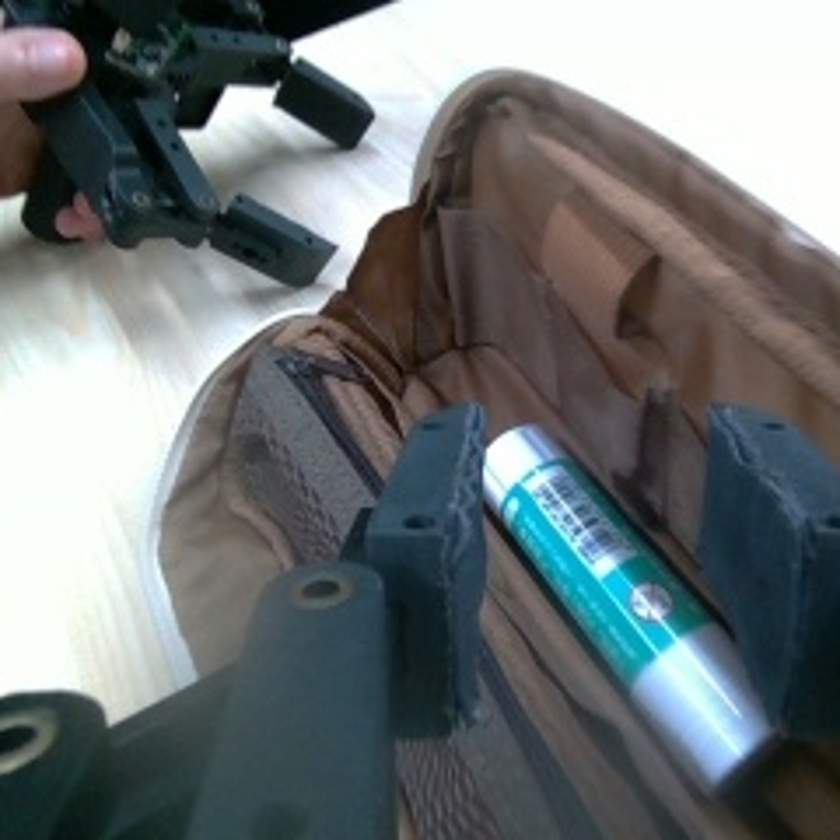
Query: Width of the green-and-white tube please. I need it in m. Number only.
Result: 0.022
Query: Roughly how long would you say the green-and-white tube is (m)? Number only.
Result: 0.092
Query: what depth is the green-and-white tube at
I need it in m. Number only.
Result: 0.159
